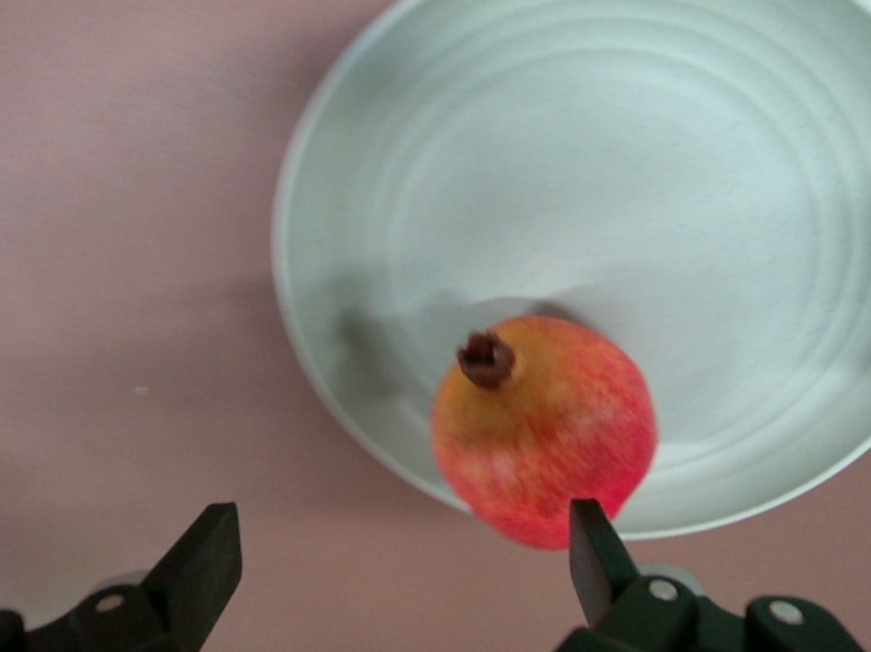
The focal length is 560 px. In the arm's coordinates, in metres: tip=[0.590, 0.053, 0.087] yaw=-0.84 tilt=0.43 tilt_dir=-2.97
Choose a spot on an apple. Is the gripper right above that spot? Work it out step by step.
Apple: pixel (544, 428)
Spot straight below the gripper: (437, 423)
Offset right in the picture: about 0.038 m
Offset up in the picture: about 0.012 m
Picture right, in the arm's axes = (cos(yaw), sin(yaw)) = (cos(-0.84), sin(-0.84)) = (0.667, -0.745)
Picture up, in the arm's axes = (-sin(yaw), cos(yaw)) = (0.745, 0.667)
Move = offset right * picture right + offset up * picture up = 0.038 * (0.667, -0.745) + 0.012 * (0.745, 0.667) = (0.034, -0.020) m
New position = tip + move = (0.590, 0.053) + (0.034, -0.020) = (0.624, 0.033) m
Distance to move = sqrt(0.034^2 + (-0.020)^2) = 0.039 m
Lined up (within 0.02 m)? 0.039 >= 0.02, so no
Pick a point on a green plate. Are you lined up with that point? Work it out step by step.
Green plate: pixel (727, 146)
Spot straight below the gripper: (437, 423)
Offset right in the picture: about 0.086 m
Offset up in the picture: about 0.092 m
Picture right, in the arm's axes = (cos(yaw), sin(yaw)) = (cos(-0.84), sin(-0.84)) = (0.667, -0.745)
Picture up, in the arm's axes = (-sin(yaw), cos(yaw)) = (0.745, 0.667)
Move = offset right * picture right + offset up * picture up = 0.086 * (0.667, -0.745) + 0.092 * (0.745, 0.667) = (0.126, -0.003) m
New position = tip + move = (0.590, 0.053) + (0.126, -0.003) = (0.716, 0.050) m
Distance to move = sqrt(0.126^2 + (-0.003)^2) = 0.126 m
Lined up (within 0.02 m)? 0.126 >= 0.02, so no
